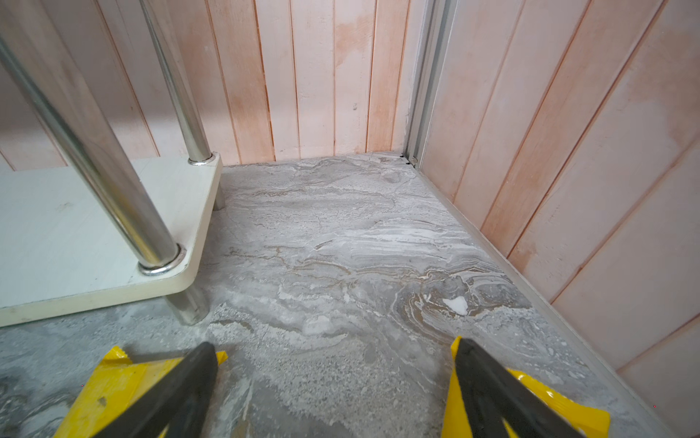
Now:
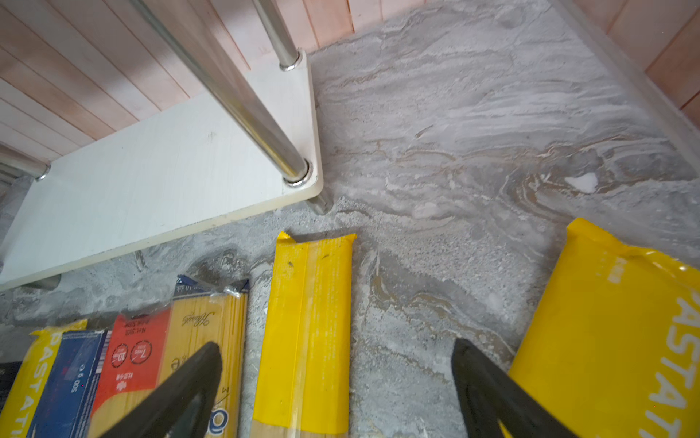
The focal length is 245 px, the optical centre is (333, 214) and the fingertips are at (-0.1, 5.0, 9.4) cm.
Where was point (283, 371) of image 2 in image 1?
out of view
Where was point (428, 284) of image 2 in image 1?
[311, 431]
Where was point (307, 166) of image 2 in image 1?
[178, 253]
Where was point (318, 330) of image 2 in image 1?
out of view
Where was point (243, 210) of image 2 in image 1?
[53, 301]
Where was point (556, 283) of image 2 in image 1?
[450, 418]
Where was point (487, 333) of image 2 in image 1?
out of view
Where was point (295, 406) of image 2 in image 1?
out of view
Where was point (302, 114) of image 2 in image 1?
[194, 202]
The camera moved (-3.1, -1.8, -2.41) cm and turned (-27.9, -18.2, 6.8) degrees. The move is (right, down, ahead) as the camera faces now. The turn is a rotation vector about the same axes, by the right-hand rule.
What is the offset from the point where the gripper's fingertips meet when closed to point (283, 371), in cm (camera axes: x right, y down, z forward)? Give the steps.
In image 1: out of view, so can't triangulate
Depth by eye ≈ 20.8 cm
Right of the camera ≈ -4.1 cm
Down from the camera ≈ 12.5 cm
From the fingertips = (right, down, depth) − fingertips = (-4.1, 12.5, 20.8) − (-0.1, 5.0, 9.4) = (-4.0, 7.5, 11.4) cm
Would the fingertips close on that exact spot? no
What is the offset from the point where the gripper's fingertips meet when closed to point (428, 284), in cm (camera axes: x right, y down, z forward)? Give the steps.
In image 1: (311, 431)
Lens distortion: small
With the camera's turn undone = (311, 431) rotated by (27.9, 18.2, -6.8) degrees = (402, 273)
Shift in x = 402 − 428 = -26 px
Pixels from centre = 402 − 333 = 69 px
Depth = (focal length × move right − pixels from centre × move ahead) ÷ shift = (245 × (-3.1) − 69 × (-2.41)) ÷ (-26) = (-759.5 − (-166.29)) ÷ (-26) = -593.21 ÷ (-26) = 22.8 cm
Right of the camera ≈ 8.9 cm
Down from the camera ≈ 6.1 cm
From the fingertips = (right, down, depth) − fingertips = (8.9, 6.1, 22.8) − (-0.1, 5.0, 9.4) = (9.0, 1.1, 13.4) cm
Would the fingertips close on that exact spot? no
